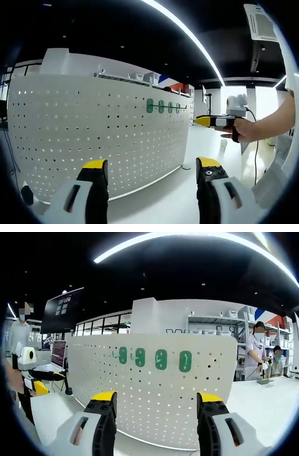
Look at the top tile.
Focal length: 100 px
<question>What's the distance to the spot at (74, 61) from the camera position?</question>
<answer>173.7 centimeters.</answer>
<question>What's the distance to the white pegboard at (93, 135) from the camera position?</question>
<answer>19.9 centimeters.</answer>
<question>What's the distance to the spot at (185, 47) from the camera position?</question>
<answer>225.5 centimeters.</answer>
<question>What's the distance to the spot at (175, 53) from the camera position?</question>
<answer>257.7 centimeters.</answer>
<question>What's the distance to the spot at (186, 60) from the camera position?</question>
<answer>291.9 centimeters.</answer>
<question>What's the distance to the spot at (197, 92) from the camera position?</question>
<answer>504.4 centimeters.</answer>
